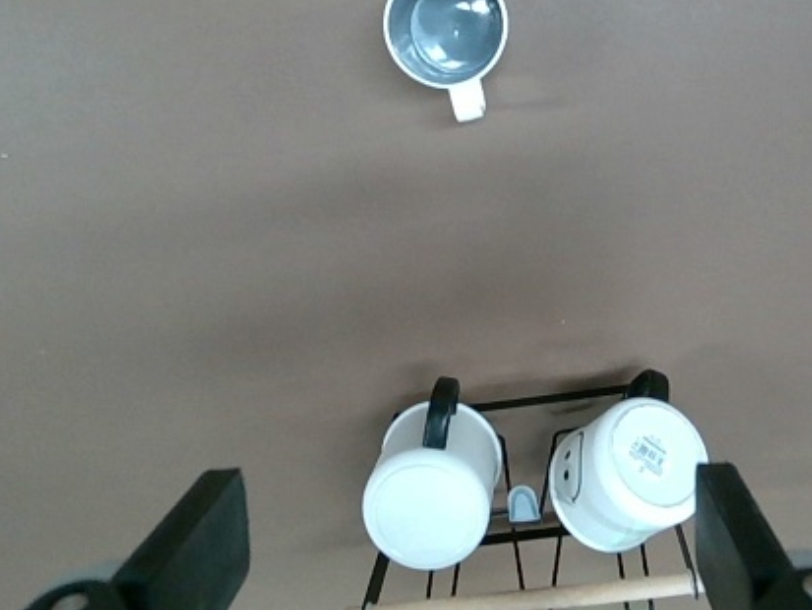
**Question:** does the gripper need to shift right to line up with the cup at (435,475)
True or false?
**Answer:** False.

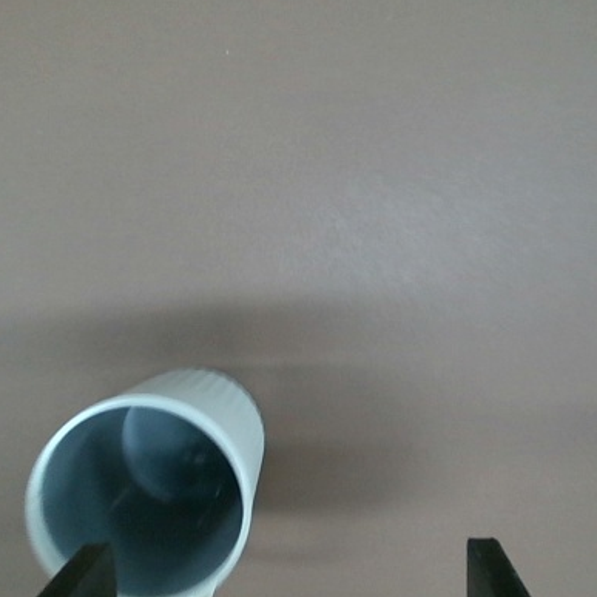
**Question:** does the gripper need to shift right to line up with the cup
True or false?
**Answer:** False.

